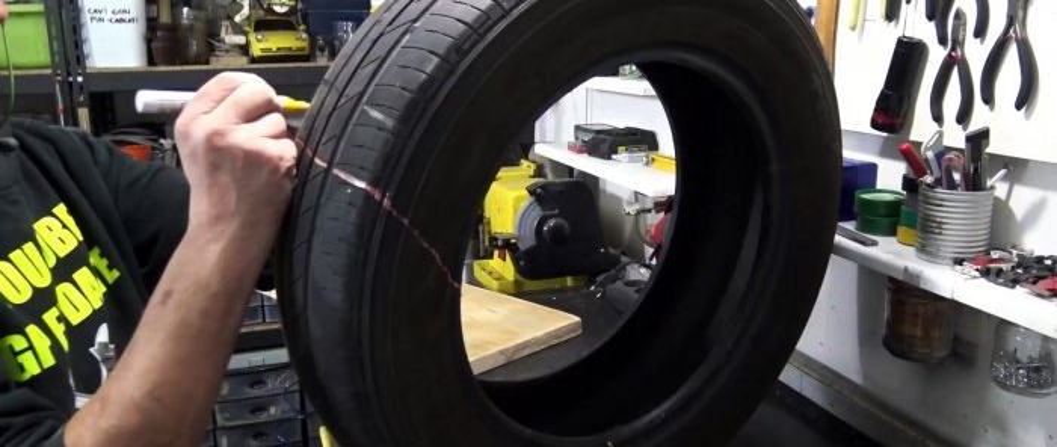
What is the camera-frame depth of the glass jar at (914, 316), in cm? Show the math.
Opposite edges: (913, 285), (913, 362)
Real size across the view ≈ 10.0 cm
Size in the image = 362 - 285 = 77 px
Focal length ≈ 880 px
Distance = focal length · real size / size in the image = 880 · 10.0 / 77 = 114.3 cm
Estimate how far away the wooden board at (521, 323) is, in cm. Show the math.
Opposite edges: (460, 300), (580, 334)
Real size across the view ≈ 19.6 cm
Size in the image = √((580 - 460)² + (334 - 300)²) = 125 px
Distance = focal length · real size / size in the image = 880 · 19.6 / 125 = 138.0 cm
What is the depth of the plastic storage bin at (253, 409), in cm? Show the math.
Opposite edges: (215, 417), (301, 403)
Real size across the view ≈ 21.8 cm
Size in the image = √((301 - 215)² + (417 - 403)²) = 87 px
Distance = focal length · real size / size in the image = 880 · 21.8 / 87 = 220.5 cm
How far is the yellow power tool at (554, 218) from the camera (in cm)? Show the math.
Opposite edges: (472, 261), (619, 261)
Real size across the view ≈ 28.4 cm
Size in the image = 619 - 472 = 147 px
Distance = focal length · real size / size in the image = 880 · 28.4 / 147 = 170.0 cm
